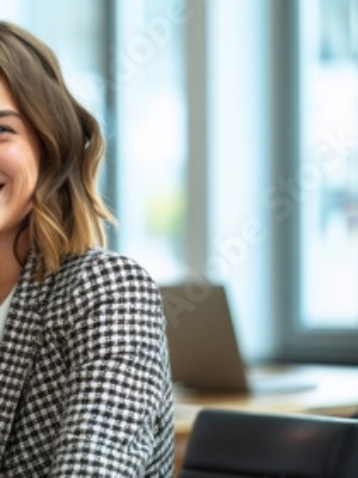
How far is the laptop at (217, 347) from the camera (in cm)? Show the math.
Edges: (173, 380), (310, 381)
Physical size ≈ 34.1 cm
Size in the image = √((310 − 173)² + (381 − 380)²) = 137 px
Focal length ≈ 2130 px
Depth = focal length × physical size ÷ size in the image = 2130 × 34.1 ÷ 137 = 530.2 cm
